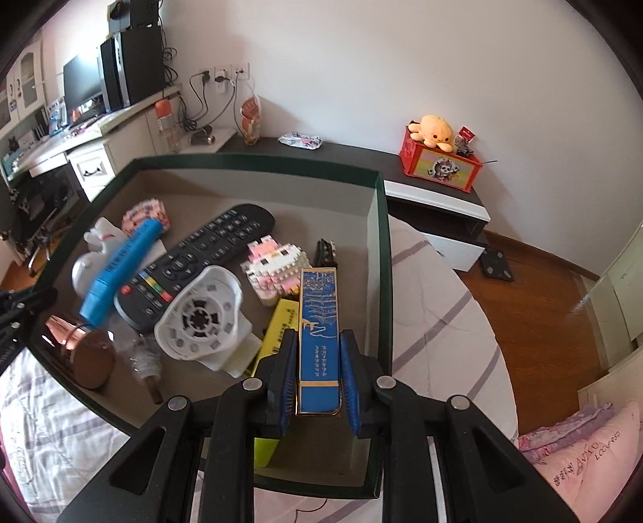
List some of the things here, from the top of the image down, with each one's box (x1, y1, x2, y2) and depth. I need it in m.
1. small glass bottle: [155, 99, 181, 154], 0.774 m
2. orange plush toy: [408, 115, 454, 153], 0.770 m
3. green storage box: [30, 153, 393, 498], 0.242 m
4. black remote control: [114, 204, 275, 334], 0.129 m
5. blue marker: [80, 219, 163, 327], 0.133 m
6. pink white block toy: [242, 235, 311, 306], 0.163 m
7. white plastic device: [154, 266, 261, 377], 0.127 m
8. yellow box: [252, 299, 299, 467], 0.149 m
9. small glass bottle: [107, 311, 164, 404], 0.124 m

